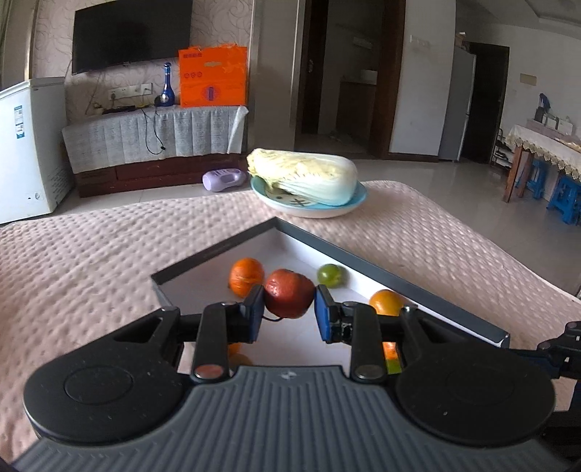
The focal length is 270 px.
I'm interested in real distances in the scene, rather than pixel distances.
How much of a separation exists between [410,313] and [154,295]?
26.2cm

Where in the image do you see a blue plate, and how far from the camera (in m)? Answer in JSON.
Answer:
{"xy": [349, 205], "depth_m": 0.424}

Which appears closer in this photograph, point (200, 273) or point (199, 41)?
point (200, 273)

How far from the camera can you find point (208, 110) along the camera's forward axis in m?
1.465

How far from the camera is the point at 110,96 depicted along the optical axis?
150.8 centimetres

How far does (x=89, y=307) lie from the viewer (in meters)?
0.228

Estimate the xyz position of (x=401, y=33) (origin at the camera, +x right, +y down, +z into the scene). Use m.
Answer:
(1.057, -1.840, 1.905)

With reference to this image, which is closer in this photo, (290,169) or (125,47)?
(290,169)

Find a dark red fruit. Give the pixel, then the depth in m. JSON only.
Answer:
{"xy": [289, 292], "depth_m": 0.136}

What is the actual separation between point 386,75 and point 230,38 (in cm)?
152.5

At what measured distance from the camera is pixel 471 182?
246.8 centimetres

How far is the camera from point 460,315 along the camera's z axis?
0.691ft

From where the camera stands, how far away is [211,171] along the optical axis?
1.619m

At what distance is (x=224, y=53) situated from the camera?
1.296 metres

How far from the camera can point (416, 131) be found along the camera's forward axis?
2532mm

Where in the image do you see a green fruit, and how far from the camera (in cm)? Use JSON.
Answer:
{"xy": [330, 275], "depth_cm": 28.2}

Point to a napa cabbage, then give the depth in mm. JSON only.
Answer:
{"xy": [305, 174], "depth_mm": 437}

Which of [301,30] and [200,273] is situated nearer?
[200,273]

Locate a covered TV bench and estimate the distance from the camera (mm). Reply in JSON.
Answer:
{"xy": [156, 134], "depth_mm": 1436}

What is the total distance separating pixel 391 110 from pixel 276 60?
1230 mm

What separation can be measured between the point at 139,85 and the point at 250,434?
2.166 metres

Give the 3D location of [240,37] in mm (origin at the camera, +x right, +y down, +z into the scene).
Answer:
(-370, -1417, 1630)
